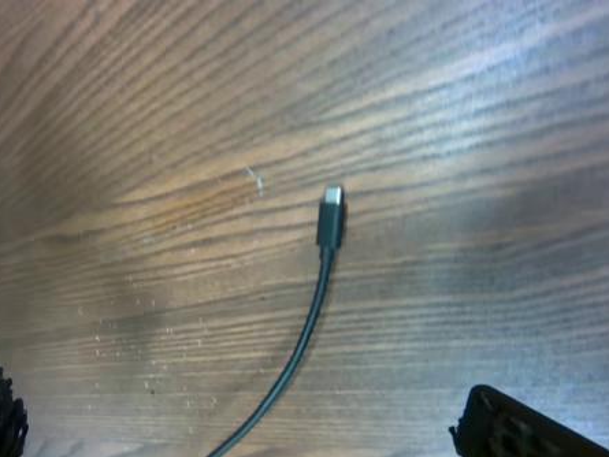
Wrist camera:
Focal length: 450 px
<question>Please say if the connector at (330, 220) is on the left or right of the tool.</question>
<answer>That's right.</answer>
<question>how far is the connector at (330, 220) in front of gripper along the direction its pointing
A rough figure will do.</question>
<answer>About 11 cm.</answer>
